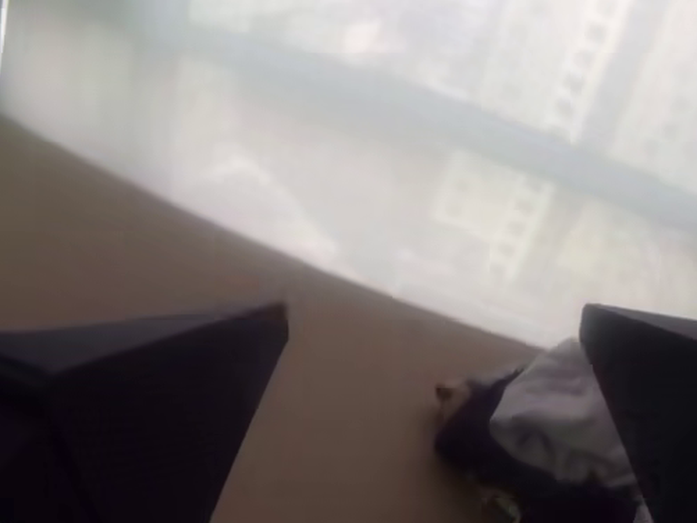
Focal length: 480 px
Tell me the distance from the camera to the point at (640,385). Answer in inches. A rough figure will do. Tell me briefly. Close to 3 in.
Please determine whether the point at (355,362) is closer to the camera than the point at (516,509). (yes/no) no
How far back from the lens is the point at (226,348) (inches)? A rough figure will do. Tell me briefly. Roughly 3 in.
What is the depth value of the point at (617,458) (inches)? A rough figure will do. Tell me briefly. Estimated at 12 in.
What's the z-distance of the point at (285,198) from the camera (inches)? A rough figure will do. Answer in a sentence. Its depth is about 34 in.
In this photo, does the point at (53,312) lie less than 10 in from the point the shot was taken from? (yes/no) no
